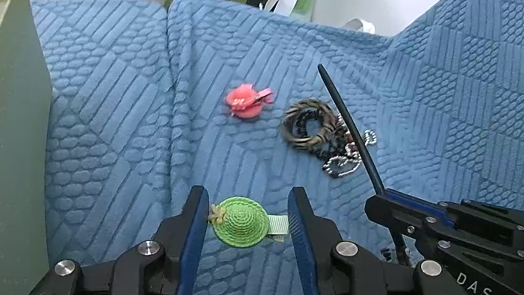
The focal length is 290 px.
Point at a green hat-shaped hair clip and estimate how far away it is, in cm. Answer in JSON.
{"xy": [242, 221], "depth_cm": 12.1}
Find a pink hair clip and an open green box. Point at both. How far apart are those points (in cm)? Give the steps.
Pink hair clip: pixel (247, 99), depth ≈ 23.0 cm
Open green box: pixel (3, 142), depth ≈ 8.7 cm
Offset across the image ≈ 10.5 cm
Depth offset = 23.0 − 8.7 = 14.3 cm
Total distance = √(offset across the image² + depth offset²) = √(10.5² + 14.3²) = 17.7 cm
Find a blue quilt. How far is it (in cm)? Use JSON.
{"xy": [462, 67], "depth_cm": 32.0}
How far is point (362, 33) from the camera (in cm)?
40.2
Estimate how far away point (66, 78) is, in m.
0.199
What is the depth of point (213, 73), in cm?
25.3
